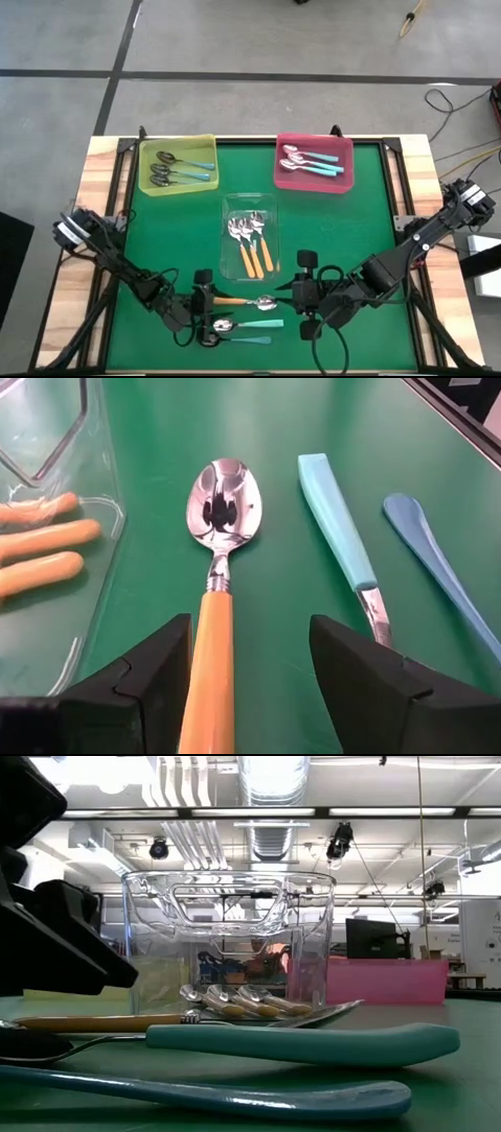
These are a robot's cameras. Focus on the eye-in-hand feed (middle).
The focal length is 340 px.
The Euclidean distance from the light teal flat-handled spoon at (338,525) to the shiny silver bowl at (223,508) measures 6cm.
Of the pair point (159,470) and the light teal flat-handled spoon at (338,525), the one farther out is point (159,470).
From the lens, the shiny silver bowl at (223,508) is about 18cm away.
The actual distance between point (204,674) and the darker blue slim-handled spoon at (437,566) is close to 12cm.
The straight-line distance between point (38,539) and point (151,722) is 14cm.
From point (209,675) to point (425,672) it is 7cm.
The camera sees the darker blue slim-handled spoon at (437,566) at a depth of 16cm.
